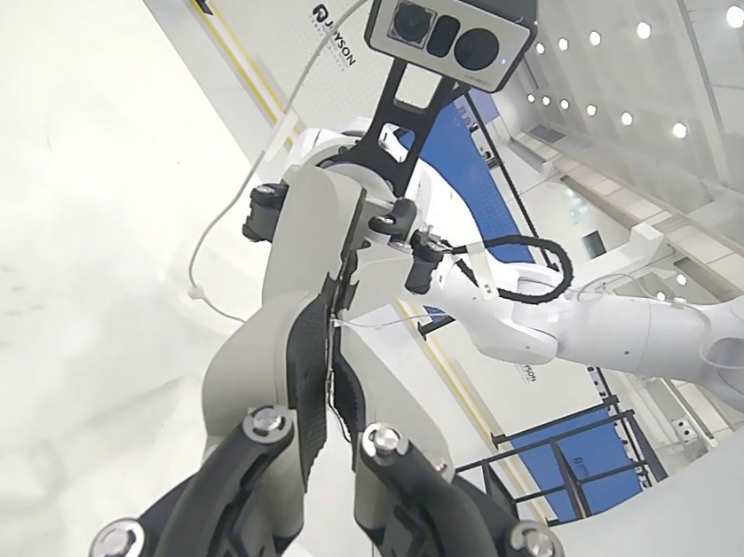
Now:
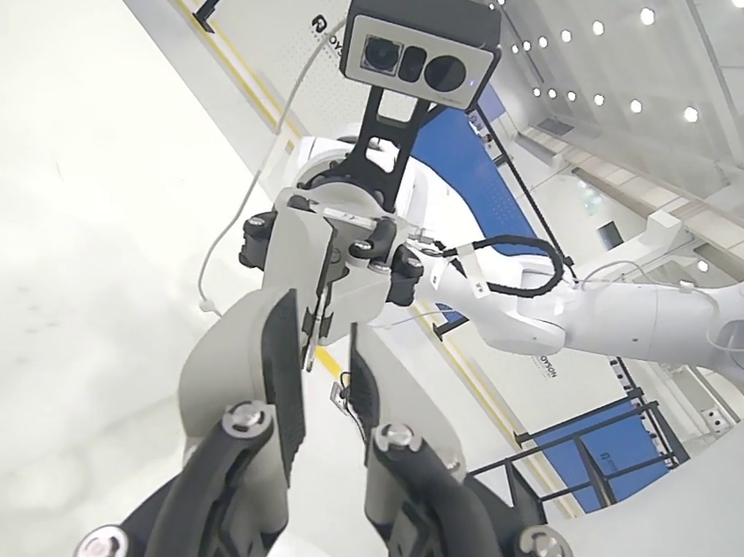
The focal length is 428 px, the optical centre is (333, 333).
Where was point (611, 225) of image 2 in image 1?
[595, 235]
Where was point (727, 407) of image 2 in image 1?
[697, 418]
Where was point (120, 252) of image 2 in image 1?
[110, 234]
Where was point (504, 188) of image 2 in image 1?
[496, 191]
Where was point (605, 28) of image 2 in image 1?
[601, 39]
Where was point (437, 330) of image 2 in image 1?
[421, 329]
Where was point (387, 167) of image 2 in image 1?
[399, 156]
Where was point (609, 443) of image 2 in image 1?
[583, 448]
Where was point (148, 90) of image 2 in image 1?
[146, 67]
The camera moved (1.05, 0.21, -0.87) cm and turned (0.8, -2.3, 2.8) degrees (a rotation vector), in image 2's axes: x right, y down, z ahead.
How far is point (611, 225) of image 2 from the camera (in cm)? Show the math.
Match in image 1: (595, 235)
Lens distortion: small
With the camera's turn undone = (595, 235) rotated by (-0.8, 2.3, -2.8) degrees = (613, 225)
Disparity in x = 613 - 611 = 2 px, too small to triangulate
Depth by eye ≈ 579.8 cm
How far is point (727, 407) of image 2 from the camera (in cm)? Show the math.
Match in image 1: (697, 418)
Lens distortion: too large to triangulate
Depth by eye ≈ 420.5 cm
